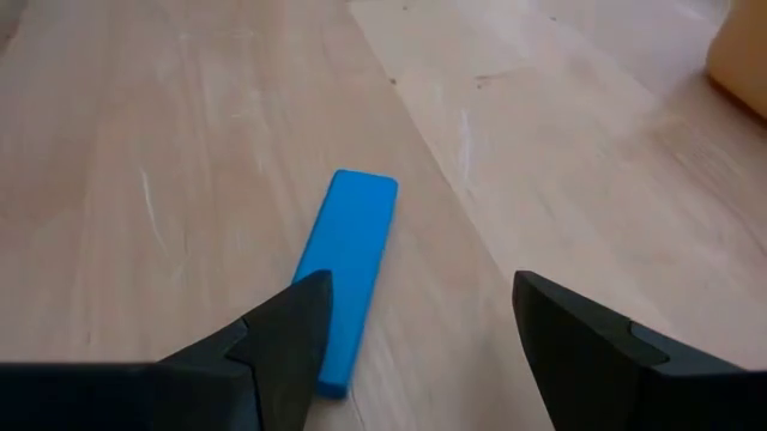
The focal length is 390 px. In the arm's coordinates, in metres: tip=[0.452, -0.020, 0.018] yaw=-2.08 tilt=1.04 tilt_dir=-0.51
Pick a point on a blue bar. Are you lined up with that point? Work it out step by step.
Blue bar: pixel (349, 274)
Where the gripper would land if lowered vertically: (417, 322)
Gap right in the picture ≈ -0.022 m
Gap up in the picture ≈ 0.009 m
Picture right, in the arm's axes = (cos(yaw), sin(yaw)) = (cos(-2.08), sin(-2.08)) = (-0.487, -0.873)
Picture up, in the arm's axes = (-sin(yaw), cos(yaw)) = (0.873, -0.487)
Move = gap right * picture right + gap up * picture up = -0.022 * (-0.487, -0.873) + 0.009 * (0.873, -0.487) = (0.019, 0.015) m
Goal = tip + move = (0.452, -0.020) + (0.019, 0.015) = (0.471, -0.005) m
Distance to move = sqrt(0.019^2 + 0.015^2) = 0.024 m
Lined up (within 0.02 m)? 0.024 >= 0.02, so no
